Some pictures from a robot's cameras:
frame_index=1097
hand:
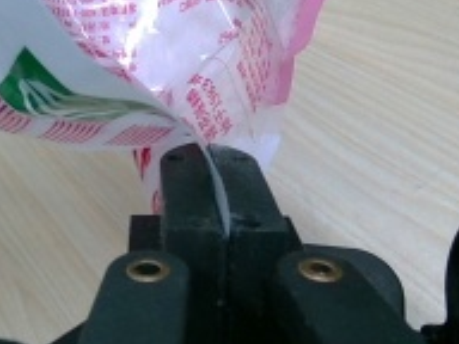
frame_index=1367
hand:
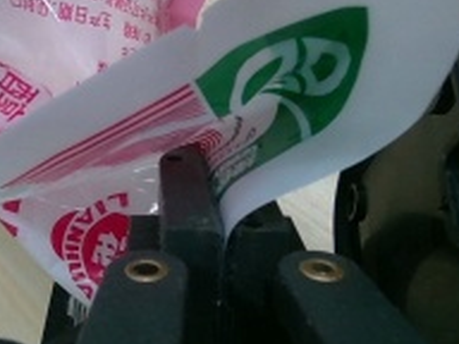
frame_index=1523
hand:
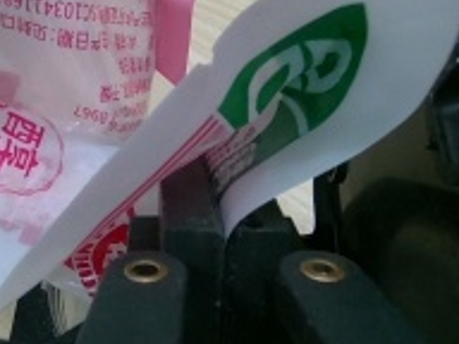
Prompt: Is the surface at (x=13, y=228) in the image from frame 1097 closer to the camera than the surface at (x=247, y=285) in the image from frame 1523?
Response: Nope.

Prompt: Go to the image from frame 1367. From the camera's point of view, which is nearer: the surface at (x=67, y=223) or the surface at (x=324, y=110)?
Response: surface at (x=324, y=110)

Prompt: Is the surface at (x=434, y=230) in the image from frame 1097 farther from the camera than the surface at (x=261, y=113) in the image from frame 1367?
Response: Yep.

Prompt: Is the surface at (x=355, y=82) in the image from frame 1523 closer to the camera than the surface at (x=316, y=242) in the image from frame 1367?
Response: Yep.

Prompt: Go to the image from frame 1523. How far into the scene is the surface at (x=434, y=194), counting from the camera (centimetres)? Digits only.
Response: 7.9

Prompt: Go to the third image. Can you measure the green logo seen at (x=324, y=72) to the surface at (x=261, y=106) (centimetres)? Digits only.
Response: 1.2

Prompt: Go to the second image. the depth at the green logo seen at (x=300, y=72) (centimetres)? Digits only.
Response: 8.1

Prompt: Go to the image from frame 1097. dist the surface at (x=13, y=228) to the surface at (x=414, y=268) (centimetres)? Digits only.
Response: 23.2

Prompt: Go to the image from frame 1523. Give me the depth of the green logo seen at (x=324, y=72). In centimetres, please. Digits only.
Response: 7.6

